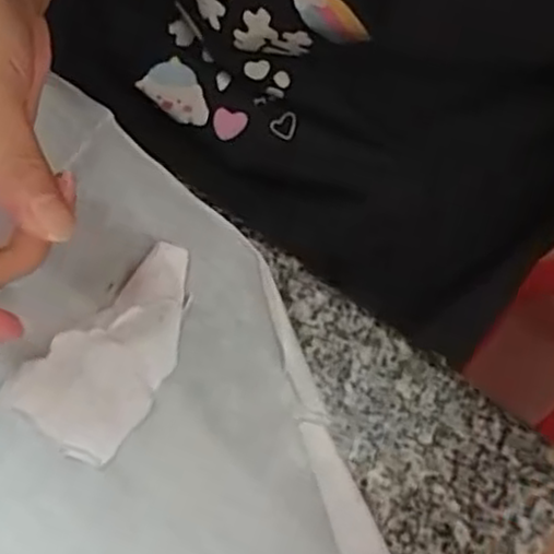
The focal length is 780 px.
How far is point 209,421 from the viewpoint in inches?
12.12

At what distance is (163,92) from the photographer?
379 millimetres

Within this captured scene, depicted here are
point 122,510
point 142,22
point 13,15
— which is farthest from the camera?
point 142,22

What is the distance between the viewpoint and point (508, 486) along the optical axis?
31.6 centimetres

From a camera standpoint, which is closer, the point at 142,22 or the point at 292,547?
the point at 292,547

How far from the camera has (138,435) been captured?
30.2 centimetres

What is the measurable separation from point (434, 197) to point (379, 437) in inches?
5.25

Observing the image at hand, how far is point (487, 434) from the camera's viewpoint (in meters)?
0.32

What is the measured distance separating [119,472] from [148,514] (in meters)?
0.02

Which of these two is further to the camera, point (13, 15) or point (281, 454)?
point (281, 454)

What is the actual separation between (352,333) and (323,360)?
0.02 meters

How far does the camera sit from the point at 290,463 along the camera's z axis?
306 mm

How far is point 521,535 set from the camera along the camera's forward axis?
1.027 feet

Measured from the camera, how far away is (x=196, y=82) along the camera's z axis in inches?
14.96

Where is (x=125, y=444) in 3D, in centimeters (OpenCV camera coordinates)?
(-5.8, 6.3, 30.0)

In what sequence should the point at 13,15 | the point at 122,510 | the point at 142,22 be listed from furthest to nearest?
the point at 142,22, the point at 122,510, the point at 13,15

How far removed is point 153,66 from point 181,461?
0.19 m

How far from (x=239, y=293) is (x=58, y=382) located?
7.8 centimetres

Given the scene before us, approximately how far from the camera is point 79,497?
0.973 feet

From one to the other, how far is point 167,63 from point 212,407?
17.1 centimetres

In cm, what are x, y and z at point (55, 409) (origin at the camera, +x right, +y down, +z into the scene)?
(-8.4, 5.0, 29.6)

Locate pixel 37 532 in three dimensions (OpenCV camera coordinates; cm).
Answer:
(-8.9, 9.4, 29.4)
